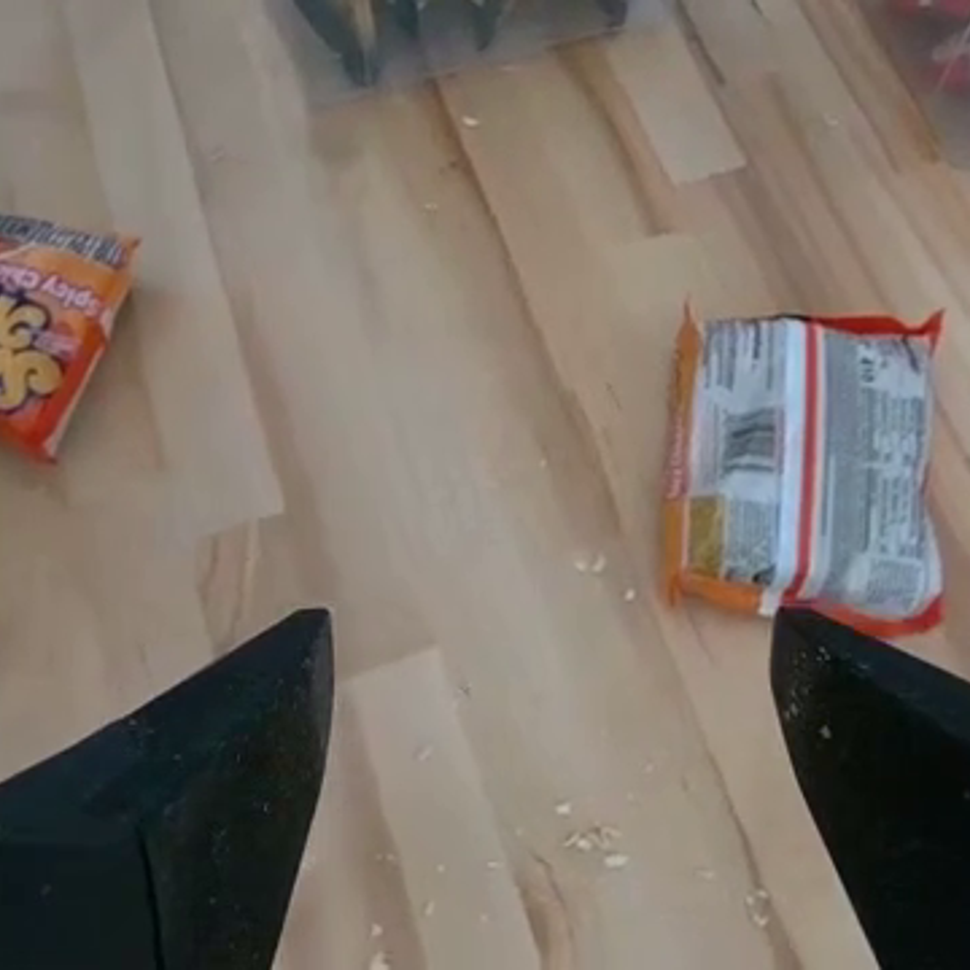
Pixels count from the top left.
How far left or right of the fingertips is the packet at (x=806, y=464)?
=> Should be 12.3 cm to the right.
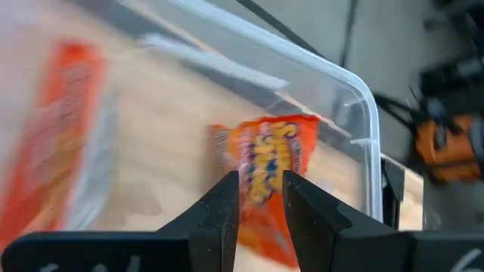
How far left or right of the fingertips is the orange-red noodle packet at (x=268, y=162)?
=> Should be 1.7 cm to the right.
